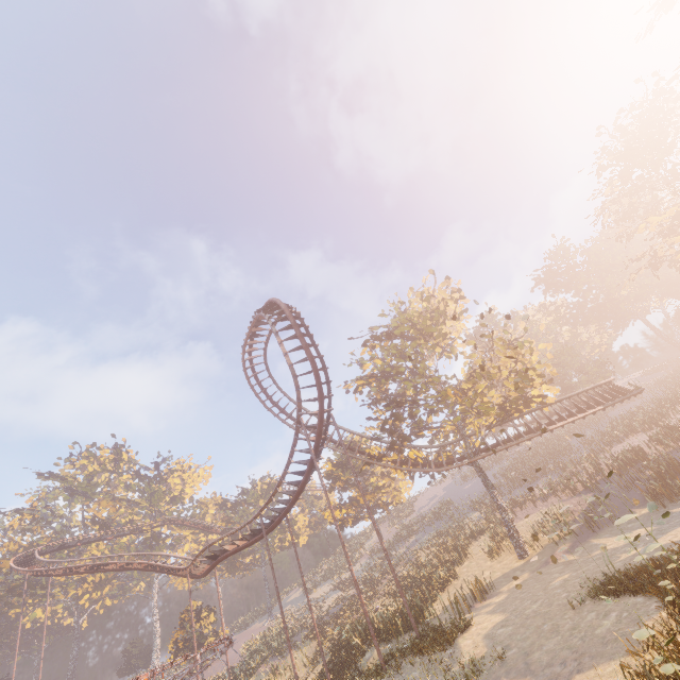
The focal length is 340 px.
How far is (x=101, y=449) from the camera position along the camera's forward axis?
2650 inches

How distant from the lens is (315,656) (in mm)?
26984

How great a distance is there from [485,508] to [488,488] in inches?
773

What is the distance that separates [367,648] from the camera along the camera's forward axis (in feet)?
59.7

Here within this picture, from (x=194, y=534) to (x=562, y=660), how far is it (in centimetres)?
7376

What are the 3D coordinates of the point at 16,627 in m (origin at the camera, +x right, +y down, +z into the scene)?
(-55.07, 48.92, 57.88)

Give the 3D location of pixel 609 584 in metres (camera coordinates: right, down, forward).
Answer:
(8.30, 7.55, 10.48)

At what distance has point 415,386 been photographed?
2333 centimetres

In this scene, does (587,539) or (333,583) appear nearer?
(587,539)

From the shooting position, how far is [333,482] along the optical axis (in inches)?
1844

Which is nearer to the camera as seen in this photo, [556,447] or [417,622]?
[417,622]

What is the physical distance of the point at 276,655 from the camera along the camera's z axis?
31.6 metres

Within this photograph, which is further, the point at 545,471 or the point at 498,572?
the point at 545,471

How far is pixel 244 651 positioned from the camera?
129 ft

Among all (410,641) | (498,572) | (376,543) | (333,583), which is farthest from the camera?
(376,543)

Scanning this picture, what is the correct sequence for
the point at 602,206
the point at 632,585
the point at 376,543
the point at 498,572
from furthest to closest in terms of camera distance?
the point at 376,543
the point at 602,206
the point at 498,572
the point at 632,585

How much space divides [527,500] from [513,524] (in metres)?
9.78

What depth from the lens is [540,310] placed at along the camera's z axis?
6831 centimetres

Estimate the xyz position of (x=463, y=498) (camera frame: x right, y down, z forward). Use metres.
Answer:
(18.40, 23.61, 50.53)

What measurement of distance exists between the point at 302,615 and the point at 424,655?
126ft

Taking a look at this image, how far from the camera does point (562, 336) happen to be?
2445 inches

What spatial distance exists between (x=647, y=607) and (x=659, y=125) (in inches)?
1789

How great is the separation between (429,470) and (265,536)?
12571mm
